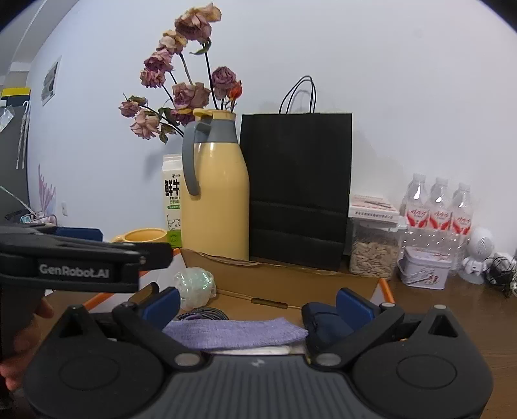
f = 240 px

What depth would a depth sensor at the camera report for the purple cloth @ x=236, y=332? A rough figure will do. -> 22 centimeters
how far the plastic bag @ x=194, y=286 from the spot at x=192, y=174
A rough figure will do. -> 18 centimeters
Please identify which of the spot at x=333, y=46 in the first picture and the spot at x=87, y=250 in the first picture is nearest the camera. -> the spot at x=87, y=250 in the first picture
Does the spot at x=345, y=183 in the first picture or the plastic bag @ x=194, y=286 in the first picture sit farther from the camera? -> the spot at x=345, y=183 in the first picture
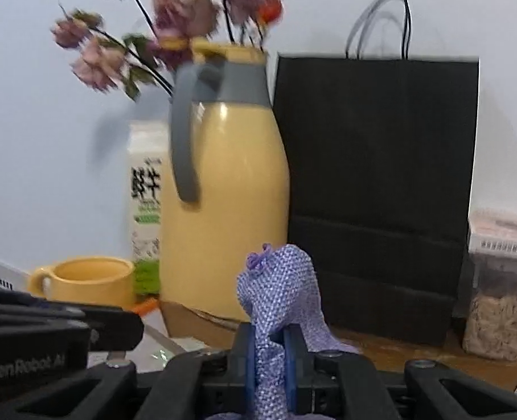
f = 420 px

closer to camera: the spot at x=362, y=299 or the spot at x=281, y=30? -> the spot at x=362, y=299
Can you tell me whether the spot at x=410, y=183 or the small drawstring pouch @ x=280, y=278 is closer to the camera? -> the small drawstring pouch @ x=280, y=278
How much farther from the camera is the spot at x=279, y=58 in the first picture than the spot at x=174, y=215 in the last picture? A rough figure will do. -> 10 centimeters
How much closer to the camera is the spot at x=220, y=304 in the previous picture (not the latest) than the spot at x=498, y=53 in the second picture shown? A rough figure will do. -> 11 centimeters
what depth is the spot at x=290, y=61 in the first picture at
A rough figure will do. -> 50 centimeters
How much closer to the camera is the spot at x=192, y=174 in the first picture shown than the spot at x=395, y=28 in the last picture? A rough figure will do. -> 16 centimeters
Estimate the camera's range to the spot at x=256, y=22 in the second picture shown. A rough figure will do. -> 39 centimeters
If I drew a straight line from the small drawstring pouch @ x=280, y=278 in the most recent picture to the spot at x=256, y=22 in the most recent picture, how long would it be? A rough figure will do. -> 32 centimeters
